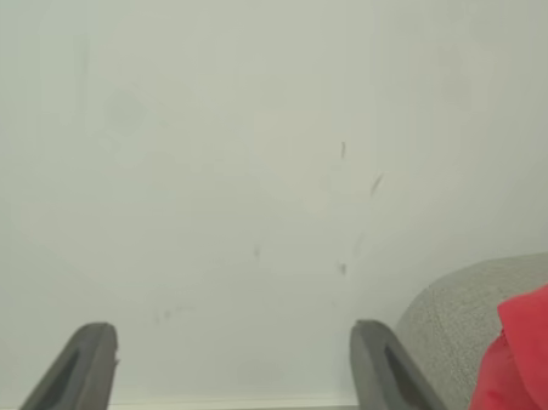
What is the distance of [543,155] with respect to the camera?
57.7 centimetres

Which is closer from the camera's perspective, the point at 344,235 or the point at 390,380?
the point at 390,380

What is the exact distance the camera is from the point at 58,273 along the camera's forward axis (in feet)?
2.09

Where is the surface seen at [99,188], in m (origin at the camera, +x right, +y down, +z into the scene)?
(-0.176, -0.016, 0.600)

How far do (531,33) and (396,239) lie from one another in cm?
21.0

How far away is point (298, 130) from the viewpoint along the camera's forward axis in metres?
0.57

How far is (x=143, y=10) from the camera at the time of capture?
54.2 cm

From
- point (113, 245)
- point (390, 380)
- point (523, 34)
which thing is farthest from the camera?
point (113, 245)

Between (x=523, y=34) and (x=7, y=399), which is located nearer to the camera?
(x=523, y=34)

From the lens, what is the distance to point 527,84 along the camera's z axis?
1.818 feet

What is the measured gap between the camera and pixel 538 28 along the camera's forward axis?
53.8cm

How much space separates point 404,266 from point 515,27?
23.4cm

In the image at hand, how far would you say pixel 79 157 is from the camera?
0.59 m

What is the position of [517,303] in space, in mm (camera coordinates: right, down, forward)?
(108, 44, 268)

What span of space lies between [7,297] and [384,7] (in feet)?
1.58

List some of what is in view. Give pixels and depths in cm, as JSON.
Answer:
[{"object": "seat", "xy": [450, 308], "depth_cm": 43.7}]

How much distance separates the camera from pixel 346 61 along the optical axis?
553 mm

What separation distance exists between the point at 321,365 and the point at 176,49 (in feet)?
1.20
